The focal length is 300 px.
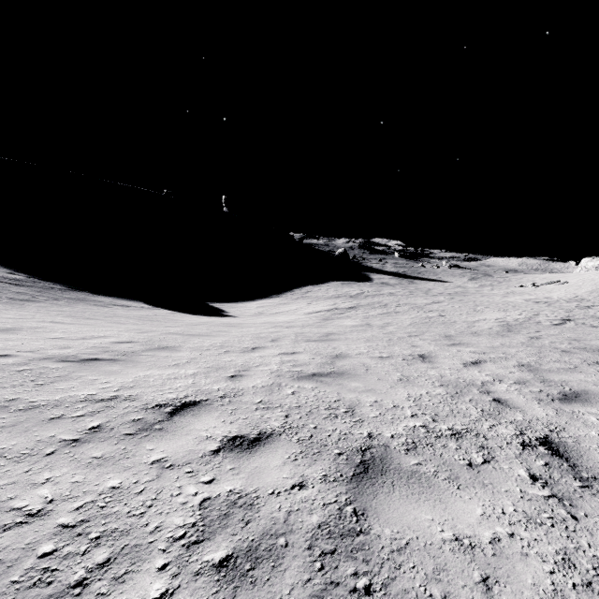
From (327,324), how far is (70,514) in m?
13.0

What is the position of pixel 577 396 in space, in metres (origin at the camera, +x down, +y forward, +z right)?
(1.58, 4.89, 4.54)

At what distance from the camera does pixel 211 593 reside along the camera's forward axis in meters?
1.49

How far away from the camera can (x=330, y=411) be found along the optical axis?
375cm

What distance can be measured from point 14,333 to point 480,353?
11.7 meters

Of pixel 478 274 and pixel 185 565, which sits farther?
pixel 478 274

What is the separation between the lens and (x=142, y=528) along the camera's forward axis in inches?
72.3

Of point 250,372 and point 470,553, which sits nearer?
point 470,553

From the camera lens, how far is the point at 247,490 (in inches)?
87.8

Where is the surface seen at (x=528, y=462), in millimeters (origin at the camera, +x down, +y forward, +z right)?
(1587, 2910, 2224)

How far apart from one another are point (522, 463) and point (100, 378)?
5434 mm

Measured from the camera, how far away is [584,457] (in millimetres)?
3100

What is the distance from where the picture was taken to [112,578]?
5.00 ft

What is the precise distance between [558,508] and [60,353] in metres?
7.40

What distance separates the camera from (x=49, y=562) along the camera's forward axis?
1.58m

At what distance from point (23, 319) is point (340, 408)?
425 inches

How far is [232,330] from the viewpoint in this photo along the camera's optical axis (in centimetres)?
1180

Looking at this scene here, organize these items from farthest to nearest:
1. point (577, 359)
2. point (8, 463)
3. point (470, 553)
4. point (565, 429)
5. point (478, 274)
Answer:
point (478, 274) → point (577, 359) → point (565, 429) → point (8, 463) → point (470, 553)

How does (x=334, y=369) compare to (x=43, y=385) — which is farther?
(x=334, y=369)

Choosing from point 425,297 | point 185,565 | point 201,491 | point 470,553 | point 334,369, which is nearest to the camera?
point 185,565

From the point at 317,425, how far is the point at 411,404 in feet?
5.18

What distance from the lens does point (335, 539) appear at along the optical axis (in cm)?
186

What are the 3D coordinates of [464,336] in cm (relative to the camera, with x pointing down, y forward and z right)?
(130, 1053, 581)
